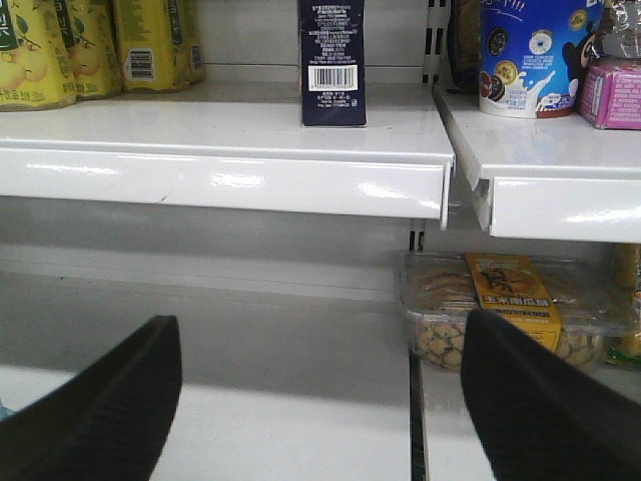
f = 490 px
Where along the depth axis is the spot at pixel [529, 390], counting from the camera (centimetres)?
8.8 centimetres
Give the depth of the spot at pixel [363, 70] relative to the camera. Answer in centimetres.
31.7 centimetres
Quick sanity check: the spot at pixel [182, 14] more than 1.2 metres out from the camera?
nope
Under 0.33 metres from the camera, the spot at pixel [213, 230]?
nope
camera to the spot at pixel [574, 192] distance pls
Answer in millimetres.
231 millimetres
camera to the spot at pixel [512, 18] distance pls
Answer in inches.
13.1 inches
